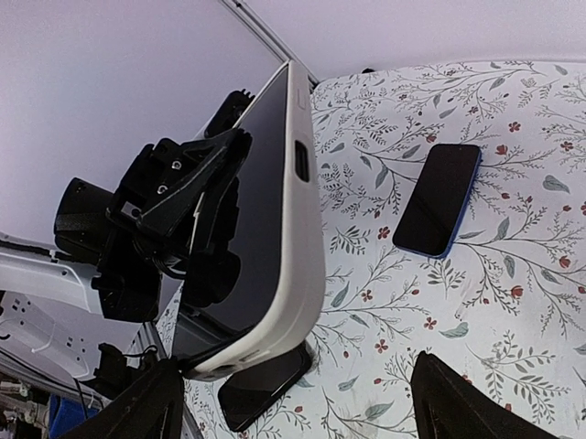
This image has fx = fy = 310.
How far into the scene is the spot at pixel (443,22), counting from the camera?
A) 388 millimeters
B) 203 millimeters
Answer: A)
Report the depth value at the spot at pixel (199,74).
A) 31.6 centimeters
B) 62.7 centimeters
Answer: B)
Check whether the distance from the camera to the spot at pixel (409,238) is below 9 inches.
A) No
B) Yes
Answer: A)
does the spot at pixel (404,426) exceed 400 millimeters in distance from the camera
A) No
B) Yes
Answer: A)
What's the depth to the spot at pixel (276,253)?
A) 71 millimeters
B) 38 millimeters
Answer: A)
